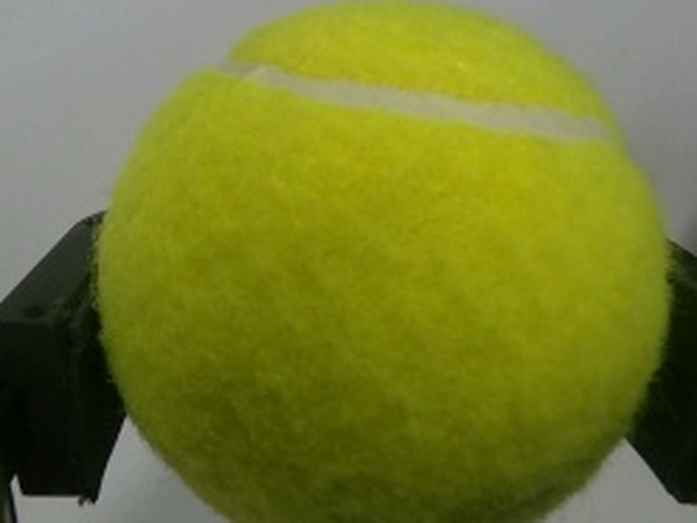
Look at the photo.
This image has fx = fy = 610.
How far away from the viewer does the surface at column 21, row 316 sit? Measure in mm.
around 67 mm

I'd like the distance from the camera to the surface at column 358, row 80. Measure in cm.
around 4.6 cm

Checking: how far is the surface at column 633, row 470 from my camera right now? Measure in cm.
around 24.6 cm

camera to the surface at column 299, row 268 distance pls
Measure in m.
around 0.042 m

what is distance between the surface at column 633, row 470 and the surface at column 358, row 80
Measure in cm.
around 24.5 cm

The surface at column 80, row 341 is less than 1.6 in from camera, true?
no

